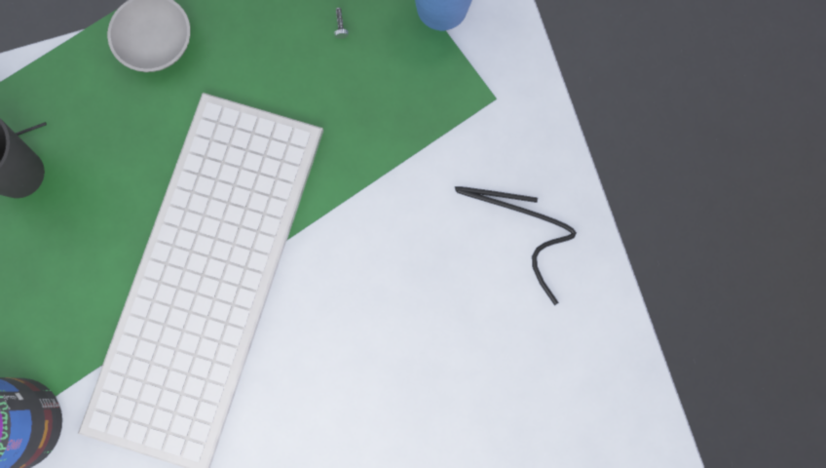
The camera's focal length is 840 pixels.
camera range to the bowl at 149,34	882 millimeters
the keyboard at 202,284 depth (from camera)	822 millimeters
pixel 103,9/the bolt at 341,30 farther from lens	pixel 103,9
less depth (pixel 112,1 vs pixel 80,414)	pixel 80,414
